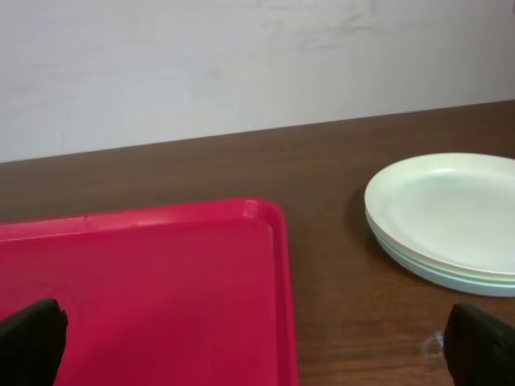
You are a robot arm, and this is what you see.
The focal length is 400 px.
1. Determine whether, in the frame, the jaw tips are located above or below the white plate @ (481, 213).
Below
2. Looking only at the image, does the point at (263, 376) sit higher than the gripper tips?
No
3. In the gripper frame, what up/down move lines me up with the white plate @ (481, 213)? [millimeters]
Down: 112 mm
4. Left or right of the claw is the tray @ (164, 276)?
Left
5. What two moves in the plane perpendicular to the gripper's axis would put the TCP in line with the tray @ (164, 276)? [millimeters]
Left: 81 mm and down: 161 mm
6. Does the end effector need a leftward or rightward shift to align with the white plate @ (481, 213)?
Right
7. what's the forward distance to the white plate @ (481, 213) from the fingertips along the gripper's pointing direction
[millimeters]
~246 mm
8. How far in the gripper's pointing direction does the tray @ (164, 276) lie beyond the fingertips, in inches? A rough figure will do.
~9 in
